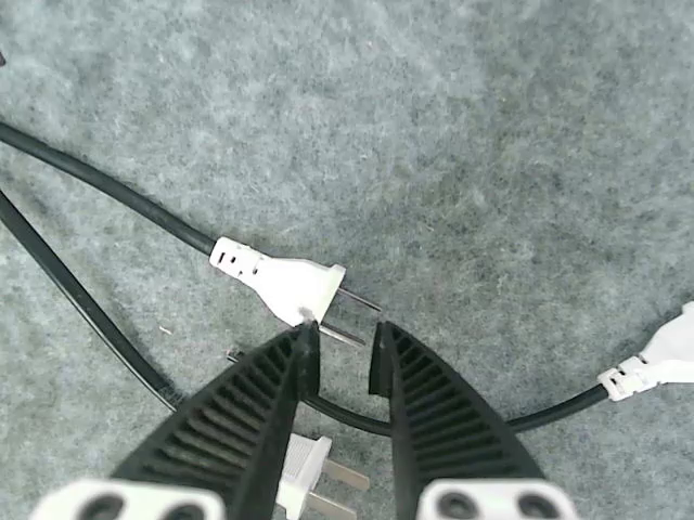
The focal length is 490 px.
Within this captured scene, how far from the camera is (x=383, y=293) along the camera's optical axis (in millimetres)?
159

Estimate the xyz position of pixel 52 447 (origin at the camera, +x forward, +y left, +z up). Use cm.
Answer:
(16.2, 9.5, -6.3)

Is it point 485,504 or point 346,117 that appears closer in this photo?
point 485,504

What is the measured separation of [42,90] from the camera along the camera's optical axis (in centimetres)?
15.1

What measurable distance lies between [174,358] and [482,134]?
121mm

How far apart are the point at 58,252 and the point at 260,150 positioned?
0.235ft

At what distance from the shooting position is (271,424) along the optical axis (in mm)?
92

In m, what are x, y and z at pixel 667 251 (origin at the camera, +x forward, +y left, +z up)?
(0.160, -0.105, 0.001)

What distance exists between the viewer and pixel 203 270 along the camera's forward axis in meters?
0.16

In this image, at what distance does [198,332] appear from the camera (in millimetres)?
159

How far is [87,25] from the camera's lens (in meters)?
0.15

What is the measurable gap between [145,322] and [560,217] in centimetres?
13.7

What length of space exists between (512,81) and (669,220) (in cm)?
6.8

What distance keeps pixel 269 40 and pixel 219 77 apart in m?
0.02

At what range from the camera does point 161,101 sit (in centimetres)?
15.2

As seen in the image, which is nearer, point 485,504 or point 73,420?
point 485,504

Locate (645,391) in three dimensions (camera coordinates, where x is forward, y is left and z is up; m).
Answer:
(0.165, -0.101, -0.045)

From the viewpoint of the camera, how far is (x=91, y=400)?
16.1cm

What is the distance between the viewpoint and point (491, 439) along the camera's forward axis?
9.1cm

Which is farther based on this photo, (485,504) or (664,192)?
(664,192)

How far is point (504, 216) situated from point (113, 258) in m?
0.12
